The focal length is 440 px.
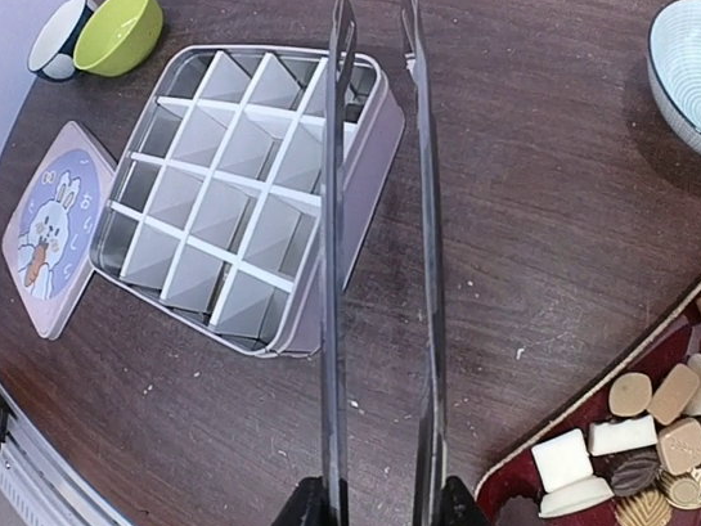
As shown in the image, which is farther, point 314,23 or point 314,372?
point 314,23

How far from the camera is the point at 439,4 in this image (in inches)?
11.48

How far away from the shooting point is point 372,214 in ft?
0.89

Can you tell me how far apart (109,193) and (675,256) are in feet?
1.25

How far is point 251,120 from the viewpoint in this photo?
0.884 feet

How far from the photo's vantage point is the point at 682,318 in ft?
0.63

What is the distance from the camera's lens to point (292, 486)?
256 millimetres

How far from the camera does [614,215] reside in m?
0.22

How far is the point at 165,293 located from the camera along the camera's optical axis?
25.3 cm

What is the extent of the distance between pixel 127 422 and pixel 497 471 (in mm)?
282

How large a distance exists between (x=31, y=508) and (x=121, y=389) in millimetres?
234

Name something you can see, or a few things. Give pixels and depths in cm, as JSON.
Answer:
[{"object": "chocolate", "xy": [677, 431], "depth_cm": 16.5}, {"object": "white gridded box", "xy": [239, 201], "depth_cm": 28.1}, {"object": "dark red tray", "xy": [548, 426], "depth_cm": 19.5}]

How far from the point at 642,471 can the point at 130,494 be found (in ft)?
1.21

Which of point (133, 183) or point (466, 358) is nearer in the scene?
point (466, 358)

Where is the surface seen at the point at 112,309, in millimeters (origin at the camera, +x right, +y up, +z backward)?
(-206, -40, -339)

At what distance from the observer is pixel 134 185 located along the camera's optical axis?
0.978 feet

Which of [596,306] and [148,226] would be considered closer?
[596,306]

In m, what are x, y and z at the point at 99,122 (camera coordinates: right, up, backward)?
(-0.272, 0.149, -0.402)
